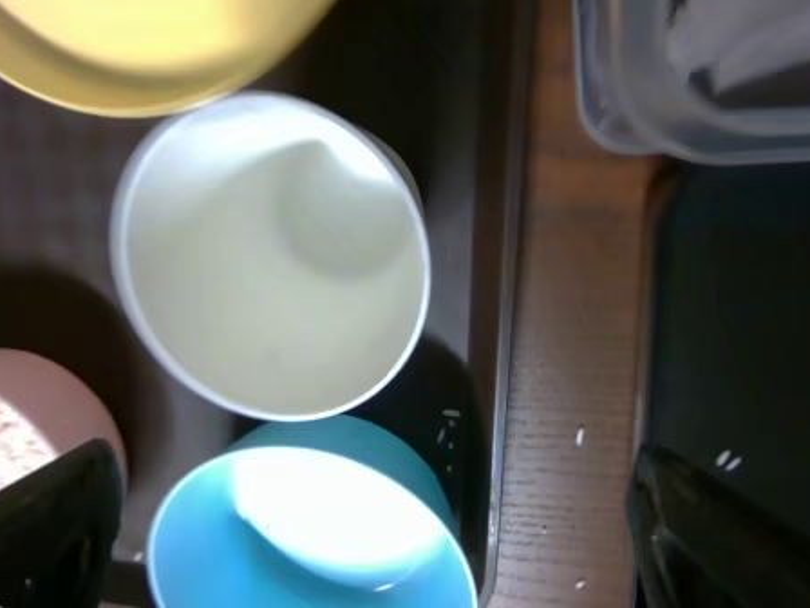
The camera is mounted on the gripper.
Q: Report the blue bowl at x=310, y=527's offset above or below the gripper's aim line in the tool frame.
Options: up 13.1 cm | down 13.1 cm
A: down 13.1 cm
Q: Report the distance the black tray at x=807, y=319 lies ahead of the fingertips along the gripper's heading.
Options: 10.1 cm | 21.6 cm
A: 10.1 cm
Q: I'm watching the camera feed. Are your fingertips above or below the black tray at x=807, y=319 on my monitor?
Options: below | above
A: below
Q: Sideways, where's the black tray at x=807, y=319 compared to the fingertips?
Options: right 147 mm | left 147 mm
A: right 147 mm
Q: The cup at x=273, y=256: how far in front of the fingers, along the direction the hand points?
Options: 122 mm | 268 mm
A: 122 mm
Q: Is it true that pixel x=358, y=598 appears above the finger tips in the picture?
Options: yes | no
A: no
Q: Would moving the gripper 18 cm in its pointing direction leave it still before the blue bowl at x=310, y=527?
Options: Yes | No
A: No
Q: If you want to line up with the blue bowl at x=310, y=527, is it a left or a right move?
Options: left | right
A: left
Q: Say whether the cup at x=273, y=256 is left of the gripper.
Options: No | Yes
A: Yes
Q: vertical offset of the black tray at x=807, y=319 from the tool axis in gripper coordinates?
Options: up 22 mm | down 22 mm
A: down 22 mm
